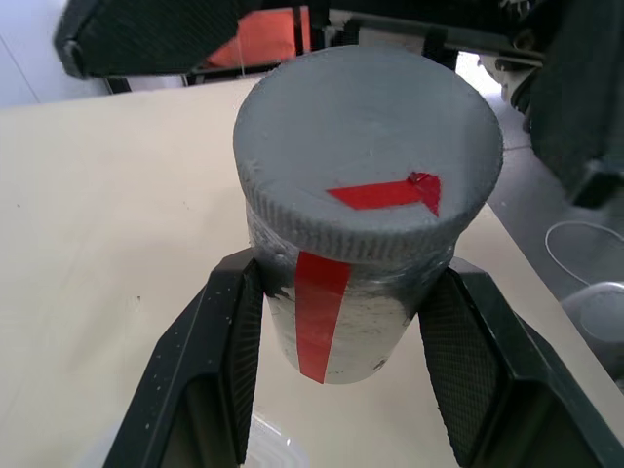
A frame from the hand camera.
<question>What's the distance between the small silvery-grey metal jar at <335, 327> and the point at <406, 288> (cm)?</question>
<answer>2 centimeters</answer>
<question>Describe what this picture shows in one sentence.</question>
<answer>A dark gripper holds a grey-lidded container marked with red tape above a pale tabletop, with some blurry equipment in the background.</answer>
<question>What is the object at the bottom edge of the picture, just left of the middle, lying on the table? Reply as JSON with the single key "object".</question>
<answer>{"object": "clear or whitish round-edged item, partly in view"}</answer>
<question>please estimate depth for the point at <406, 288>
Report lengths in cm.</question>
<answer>7 centimeters</answer>
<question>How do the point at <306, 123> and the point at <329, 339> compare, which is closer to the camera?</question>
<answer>The point at <306, 123></answer>
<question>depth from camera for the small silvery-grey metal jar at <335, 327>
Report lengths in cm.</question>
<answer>8 centimeters</answer>
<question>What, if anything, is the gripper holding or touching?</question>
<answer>It is holding a container with a grey lid and red tape on it.</answer>
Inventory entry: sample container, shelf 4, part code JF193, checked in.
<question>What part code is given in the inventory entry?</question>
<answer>The part code is JF193.</answer>
